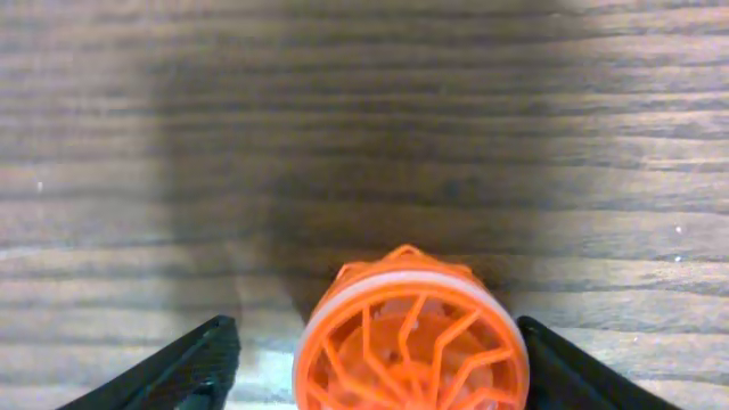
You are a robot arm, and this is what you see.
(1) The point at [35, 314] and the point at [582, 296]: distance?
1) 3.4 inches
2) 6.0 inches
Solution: 2
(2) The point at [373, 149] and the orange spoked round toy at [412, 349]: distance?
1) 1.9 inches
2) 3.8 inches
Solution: 1
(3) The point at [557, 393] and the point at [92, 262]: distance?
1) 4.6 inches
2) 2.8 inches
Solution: 1
